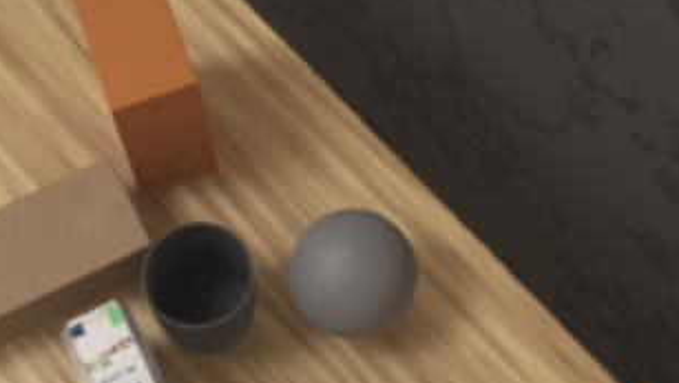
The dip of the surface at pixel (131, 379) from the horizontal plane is 13°.
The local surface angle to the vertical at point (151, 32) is 90°.
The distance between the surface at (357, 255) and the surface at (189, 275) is 0.11 m.
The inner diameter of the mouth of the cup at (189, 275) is 0.05 m.
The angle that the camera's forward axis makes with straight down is 23°.
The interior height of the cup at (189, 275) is 0.06 m.
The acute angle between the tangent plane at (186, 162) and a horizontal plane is 90°.
